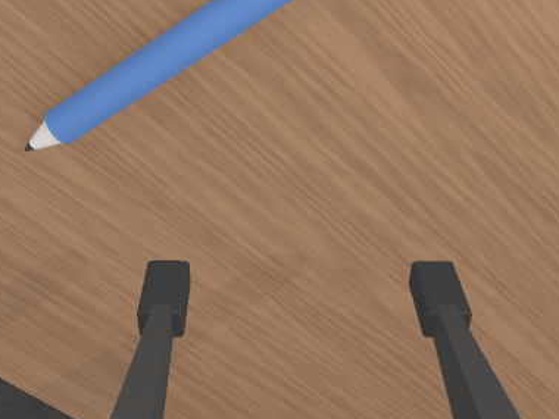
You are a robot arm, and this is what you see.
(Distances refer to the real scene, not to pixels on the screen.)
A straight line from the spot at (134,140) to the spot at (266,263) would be 0.056 metres long.
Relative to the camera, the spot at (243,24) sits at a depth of 0.149 metres.
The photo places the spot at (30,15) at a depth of 0.157 metres.
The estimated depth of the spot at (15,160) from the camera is 0.181 metres.
